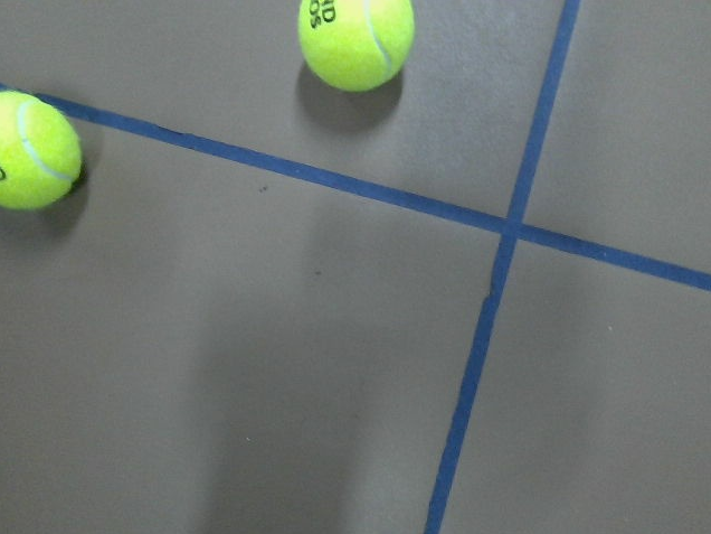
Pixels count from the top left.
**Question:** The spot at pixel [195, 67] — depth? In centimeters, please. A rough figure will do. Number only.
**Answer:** 35

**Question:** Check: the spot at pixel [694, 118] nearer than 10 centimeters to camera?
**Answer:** nope

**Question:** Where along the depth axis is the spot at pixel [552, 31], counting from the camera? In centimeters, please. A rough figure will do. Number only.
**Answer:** 33

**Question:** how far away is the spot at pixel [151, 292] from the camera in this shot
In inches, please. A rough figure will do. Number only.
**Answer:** 13

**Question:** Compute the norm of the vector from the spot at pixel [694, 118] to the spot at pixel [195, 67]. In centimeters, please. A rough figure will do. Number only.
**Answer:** 33

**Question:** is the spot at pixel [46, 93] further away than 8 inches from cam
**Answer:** yep

